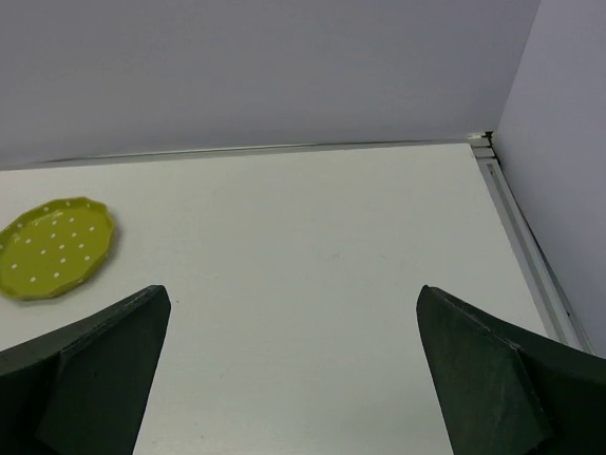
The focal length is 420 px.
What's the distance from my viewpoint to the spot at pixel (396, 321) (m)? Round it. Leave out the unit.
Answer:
0.51
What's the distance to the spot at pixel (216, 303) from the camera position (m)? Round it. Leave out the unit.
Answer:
0.54
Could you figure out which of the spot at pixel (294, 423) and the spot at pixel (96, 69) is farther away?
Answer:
spot at pixel (96, 69)
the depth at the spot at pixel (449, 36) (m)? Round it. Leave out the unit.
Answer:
0.63
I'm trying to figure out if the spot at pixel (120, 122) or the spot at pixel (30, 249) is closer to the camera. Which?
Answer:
spot at pixel (30, 249)
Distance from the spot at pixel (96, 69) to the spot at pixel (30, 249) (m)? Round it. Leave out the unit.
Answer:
0.31
